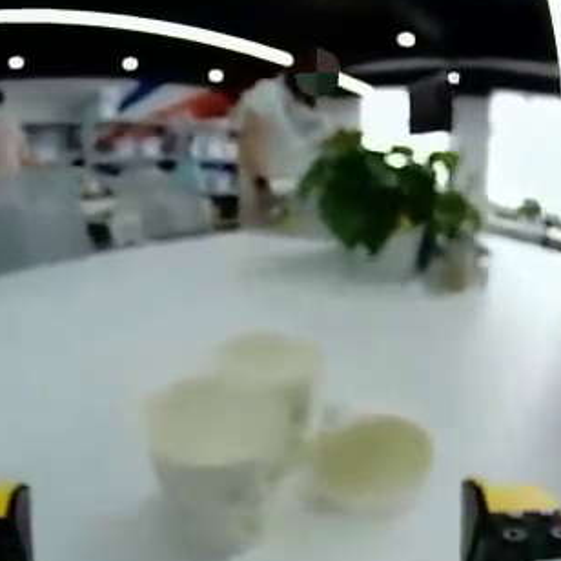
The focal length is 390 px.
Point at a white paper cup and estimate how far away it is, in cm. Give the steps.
Pixel: (219, 430)
Endpoints: (153, 464), (279, 464)
Span in pixels = 279 − 153 = 126 px
Physical span ≈ 5.9 cm
Depth = focal length × physical span ÷ span in pixels = 390 × 5.9 ÷ 126 = 18.3 cm
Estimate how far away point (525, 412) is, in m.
0.30
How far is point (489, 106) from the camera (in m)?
3.81
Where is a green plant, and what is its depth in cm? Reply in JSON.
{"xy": [372, 193], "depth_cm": 64.9}
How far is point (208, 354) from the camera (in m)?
0.44
